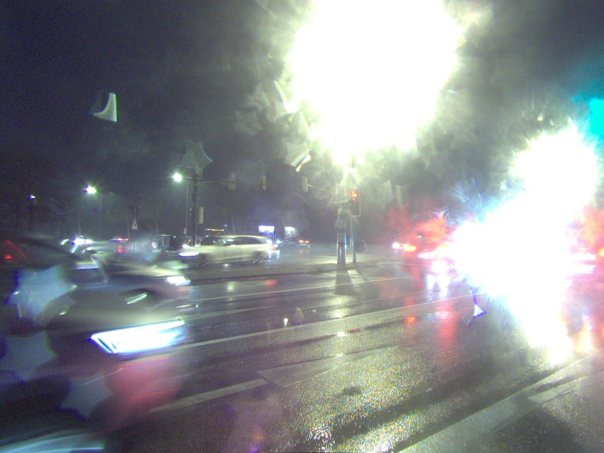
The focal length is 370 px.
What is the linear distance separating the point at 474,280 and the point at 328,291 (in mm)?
4184

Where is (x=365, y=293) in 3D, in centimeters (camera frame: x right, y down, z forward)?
(149, 151, 856)

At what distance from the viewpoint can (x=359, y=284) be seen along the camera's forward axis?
999 centimetres

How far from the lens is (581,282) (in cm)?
1040

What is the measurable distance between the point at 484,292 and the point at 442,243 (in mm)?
2054

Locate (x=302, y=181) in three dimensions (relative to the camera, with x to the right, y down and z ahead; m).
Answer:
(0.09, -3.93, 33.48)

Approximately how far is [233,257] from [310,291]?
944 cm

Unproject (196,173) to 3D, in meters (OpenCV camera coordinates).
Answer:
(-7.46, -3.58, 26.79)

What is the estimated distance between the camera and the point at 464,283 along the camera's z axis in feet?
32.4

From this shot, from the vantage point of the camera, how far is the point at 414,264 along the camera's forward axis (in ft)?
35.1

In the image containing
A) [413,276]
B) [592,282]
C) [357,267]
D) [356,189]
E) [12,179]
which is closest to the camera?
[592,282]

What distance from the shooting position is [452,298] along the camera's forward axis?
7.95 metres

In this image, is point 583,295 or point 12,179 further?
point 12,179

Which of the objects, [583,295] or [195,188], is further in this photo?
[195,188]

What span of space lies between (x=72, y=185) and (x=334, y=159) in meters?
29.2

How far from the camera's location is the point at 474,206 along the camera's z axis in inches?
1701

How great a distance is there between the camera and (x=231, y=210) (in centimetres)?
6167

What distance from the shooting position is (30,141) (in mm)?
39368

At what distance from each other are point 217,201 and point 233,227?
504cm

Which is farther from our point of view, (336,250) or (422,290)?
(336,250)

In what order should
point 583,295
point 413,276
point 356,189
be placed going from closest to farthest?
point 583,295, point 413,276, point 356,189

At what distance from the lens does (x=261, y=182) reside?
105 ft

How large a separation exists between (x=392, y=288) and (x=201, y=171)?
68.7ft
